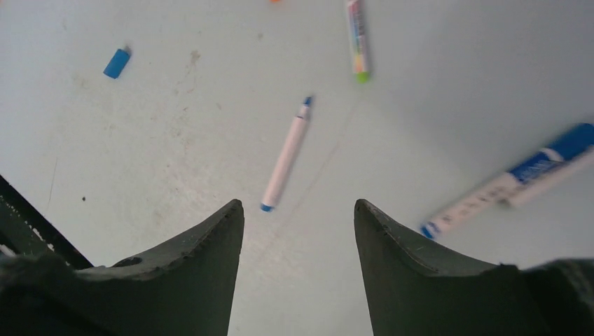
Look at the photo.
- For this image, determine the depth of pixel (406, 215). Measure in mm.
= 262
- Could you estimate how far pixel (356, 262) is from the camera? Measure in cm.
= 27.5
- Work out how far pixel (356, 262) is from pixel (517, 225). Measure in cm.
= 13.5
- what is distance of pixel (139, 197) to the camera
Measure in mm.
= 327
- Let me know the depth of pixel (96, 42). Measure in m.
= 0.327
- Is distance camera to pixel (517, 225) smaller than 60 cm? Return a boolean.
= True
